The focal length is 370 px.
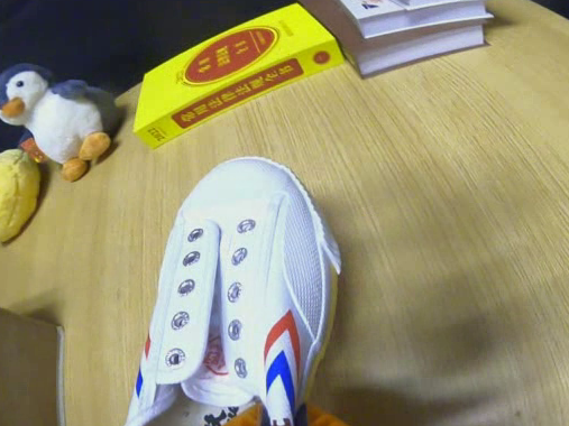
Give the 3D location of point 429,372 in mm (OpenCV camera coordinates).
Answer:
(92, 112, 198)

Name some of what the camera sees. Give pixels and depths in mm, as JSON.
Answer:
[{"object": "plush penguin", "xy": [54, 114], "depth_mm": 437}, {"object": "yellow plush ball", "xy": [2, 195], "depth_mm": 452}, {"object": "white canvas shoe", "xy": [240, 288], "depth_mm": 153}, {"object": "yellow book", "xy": [232, 70], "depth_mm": 403}, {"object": "wooden table", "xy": [542, 243], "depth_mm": 210}]

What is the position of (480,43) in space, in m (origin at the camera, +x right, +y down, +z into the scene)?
(0.212, -0.223, 0.324)

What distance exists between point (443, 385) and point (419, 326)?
0.047 meters

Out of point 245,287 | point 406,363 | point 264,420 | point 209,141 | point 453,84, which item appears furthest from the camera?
point 209,141

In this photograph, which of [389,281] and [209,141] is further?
[209,141]

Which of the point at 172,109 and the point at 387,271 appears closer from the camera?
the point at 387,271

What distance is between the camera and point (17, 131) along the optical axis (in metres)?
0.761

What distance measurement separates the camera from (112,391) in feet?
0.912

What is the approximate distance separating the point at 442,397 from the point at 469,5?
407 mm

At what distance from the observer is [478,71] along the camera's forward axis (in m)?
0.312

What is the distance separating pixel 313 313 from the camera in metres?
0.141

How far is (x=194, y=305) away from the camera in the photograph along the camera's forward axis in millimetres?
149

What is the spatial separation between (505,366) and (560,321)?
0.051 metres

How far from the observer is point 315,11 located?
42.4 cm

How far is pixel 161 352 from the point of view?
0.139m

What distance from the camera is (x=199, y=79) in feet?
1.393

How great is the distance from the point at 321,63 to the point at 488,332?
1.154ft
